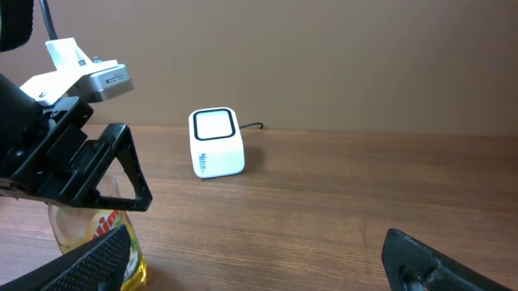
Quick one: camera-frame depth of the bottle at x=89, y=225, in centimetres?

21.4

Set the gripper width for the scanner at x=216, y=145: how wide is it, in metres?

0.088

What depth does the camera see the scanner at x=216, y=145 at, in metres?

0.444

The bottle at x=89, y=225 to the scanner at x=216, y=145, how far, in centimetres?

25.0

